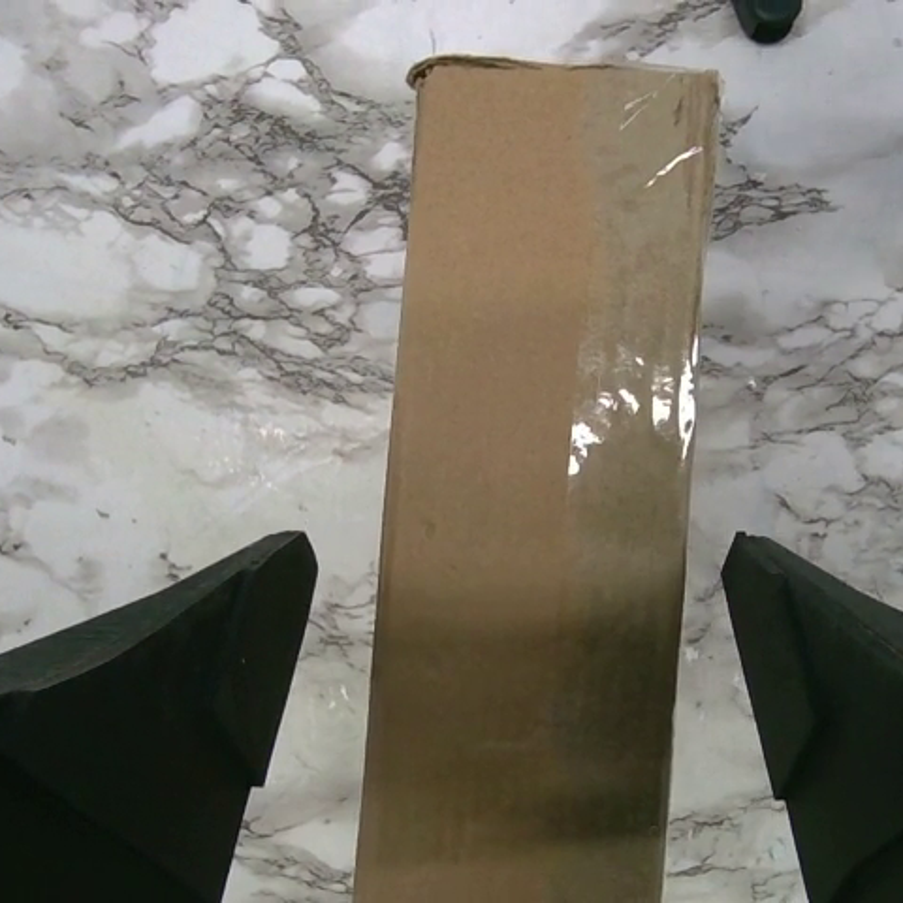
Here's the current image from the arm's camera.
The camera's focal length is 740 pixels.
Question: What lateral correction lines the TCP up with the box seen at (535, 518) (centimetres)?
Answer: right: 0.4

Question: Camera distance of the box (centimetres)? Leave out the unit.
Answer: 14.3

